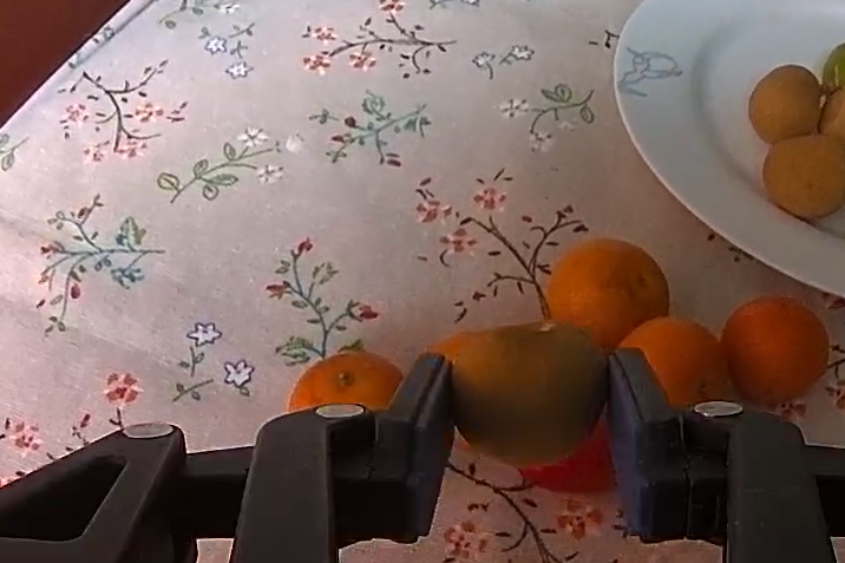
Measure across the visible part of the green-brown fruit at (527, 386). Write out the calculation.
Physical size ~ 2.5 cm
Endpoints: (518, 325), (539, 464)
Size in pixels = sqrt((539 - 518)**2 + (464 - 325)**2) = 141 px
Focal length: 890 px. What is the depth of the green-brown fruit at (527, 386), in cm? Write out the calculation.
Depth = focal length * physical size / size in pixels = 890 * 2.5 / 141 = 15.8 cm
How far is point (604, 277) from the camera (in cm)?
23.2
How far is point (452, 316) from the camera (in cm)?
25.4
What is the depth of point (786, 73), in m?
0.301
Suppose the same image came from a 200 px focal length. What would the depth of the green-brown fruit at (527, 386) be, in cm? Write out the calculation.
Depth = focal length * physical size / size in pixels = 200 * 2.5 / 141 = 3.5 cm
